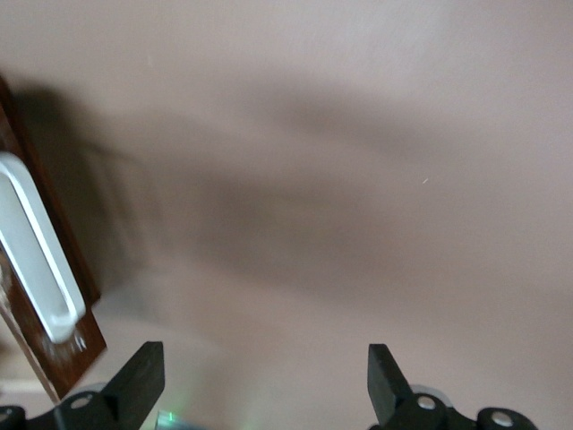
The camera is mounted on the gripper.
> How far does the point at (452, 278) lie from the point of view of this shot?
around 44.2 cm
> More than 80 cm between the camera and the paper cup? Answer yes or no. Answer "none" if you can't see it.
none
> Find a handle. Give the pixel, then the depth in centimetres. Answer "none" if you can't see it.
(34, 256), 34.3 cm
